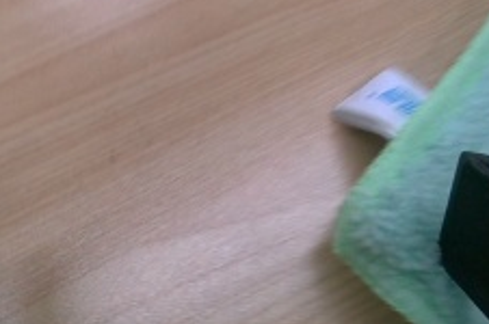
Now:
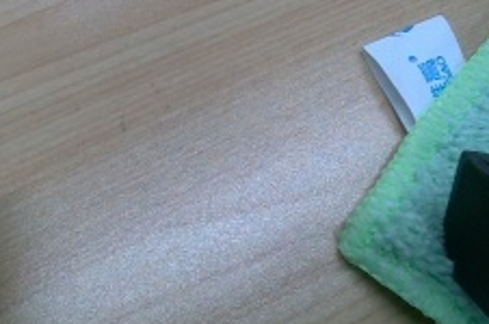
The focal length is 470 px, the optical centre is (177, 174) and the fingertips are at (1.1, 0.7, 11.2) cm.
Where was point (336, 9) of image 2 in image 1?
[295, 52]
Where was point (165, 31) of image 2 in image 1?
[149, 75]
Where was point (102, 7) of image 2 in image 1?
[96, 57]
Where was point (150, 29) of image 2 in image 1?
[136, 74]
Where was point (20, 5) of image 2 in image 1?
[27, 58]
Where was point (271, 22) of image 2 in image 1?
[239, 65]
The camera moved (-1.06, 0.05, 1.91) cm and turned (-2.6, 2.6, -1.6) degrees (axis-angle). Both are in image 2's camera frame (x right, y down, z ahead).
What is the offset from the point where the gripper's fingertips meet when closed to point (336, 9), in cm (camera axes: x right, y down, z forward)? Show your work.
Match in image 1: (295, 52)
Lens distortion: small
With the camera's turn undone = (295, 52) rotated by (2.6, -2.6, 1.6) degrees = (278, 33)
Disparity in x = 278 − 336 = -58 px
Pixels from centre = 278 − 177 = 101 px
Depth = (focal length × move right − pixels from centre × move ahead) ÷ disparity = (470 × (-1.06) − 101 × 1.91) ÷ (-58) = (-498.2 − 192.91) ÷ (-58) = -691.11 ÷ (-58) = 11.9 cm
Right of the camera = (x − centre x) × depth ÷ focal length = (336 − 177) × 11.9 ÷ 470 = 4.0 cm
Down from the camera = (y − centre y) × depth ÷ focal length = (9 − 174) × 11.9 ÷ 470 = -4.2 cm
Offset = (right, down, depth) − fingertips = (4.0, -4.2, 11.9) − (1.1, 0.7, 11.2) = (2.9, -4.9, 0.7) cm
Would closing now pinch that exact spot? no
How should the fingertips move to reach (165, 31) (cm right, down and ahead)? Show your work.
Match in image 1: (149, 75)
Lens distortion: small
With the camera's turn undone = (149, 75) rotated by (2.6, -2.6, 1.6) degrees = (130, 51)
Disparity in x = 130 − 165 = -35 px
Pixels from centre = 130 − 177 = -47 px
Depth = (focal length × move right − pixels from centre × move ahead) ÷ disparity = (470 × (-1.06) − (-47) × 1.91) ÷ (-35) = (-498.2 − (-89.77)) ÷ (-35) = -408.43 ÷ (-35) = 11.7 cm
Right of the camera = (x − centre x) × depth ÷ focal length = (165 − 177) × 11.7 ÷ 470 = -0.3 cm
Down from the camera = (y − centre y) × depth ÷ focal length = (31 − 174) × 11.7 ÷ 470 = -3.6 cm
Offset = (right, down, depth) − fingertips = (-0.3, -3.6, 11.7) − (1.1, 0.7, 11.2) = (-1.4, -4.3, 0.5) cm
Would closing now pinch that exact spot? no
